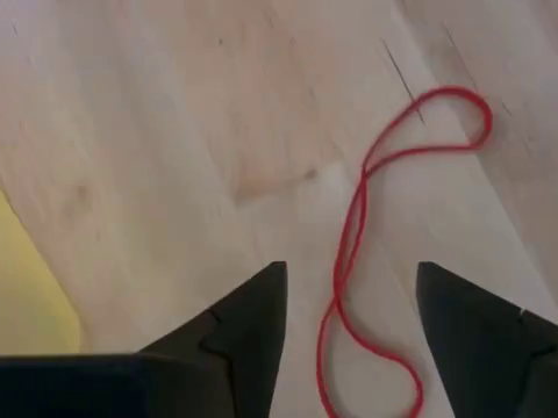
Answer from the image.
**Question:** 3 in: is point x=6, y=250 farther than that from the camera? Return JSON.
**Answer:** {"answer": true}

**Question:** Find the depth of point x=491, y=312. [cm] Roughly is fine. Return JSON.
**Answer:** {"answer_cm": 7}

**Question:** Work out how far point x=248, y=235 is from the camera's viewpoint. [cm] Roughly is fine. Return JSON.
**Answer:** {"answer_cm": 14}

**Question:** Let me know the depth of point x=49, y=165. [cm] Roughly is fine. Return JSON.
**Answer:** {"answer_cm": 16}

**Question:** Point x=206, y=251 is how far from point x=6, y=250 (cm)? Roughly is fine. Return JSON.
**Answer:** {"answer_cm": 8}

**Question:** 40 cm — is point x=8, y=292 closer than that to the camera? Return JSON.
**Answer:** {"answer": true}

